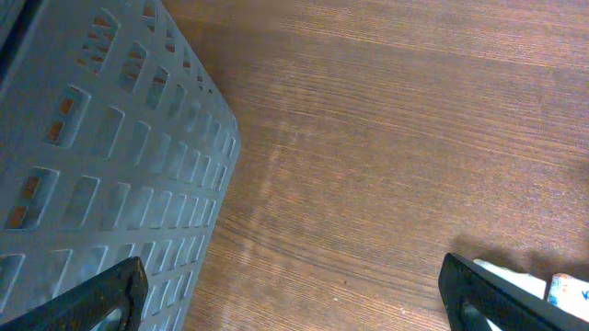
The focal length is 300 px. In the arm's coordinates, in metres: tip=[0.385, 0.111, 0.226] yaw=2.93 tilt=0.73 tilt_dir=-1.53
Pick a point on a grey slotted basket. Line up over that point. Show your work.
Grey slotted basket: pixel (121, 142)
Where the gripper would land: (341, 250)
Error right in the image ≈ -0.104 m
Error up in the image ≈ 0.061 m
Image right, in the arm's axes = (cos(yaw), sin(yaw)) = (cos(2.93), sin(2.93)) = (-0.978, 0.210)
Image up, in the arm's axes = (-sin(yaw), cos(yaw)) = (-0.210, -0.978)
Move = error right · image right + error up · image up = -0.104 · (-0.978, 0.210) + 0.061 · (-0.210, -0.978) = (0.089, -0.081) m
New position = tip + move = (0.385, 0.111) + (0.089, -0.081) = (0.474, 0.030) m
Distance to move = √(0.089² + (-0.081)²) = 0.120 m
Lined up before the move (within 0.02 m)? 0.120 ≥ 0.02, so no
